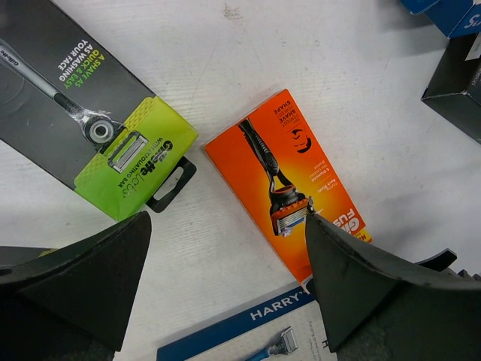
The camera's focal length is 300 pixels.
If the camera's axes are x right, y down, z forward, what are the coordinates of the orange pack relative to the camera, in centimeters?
3.0, -2.6, 29.1
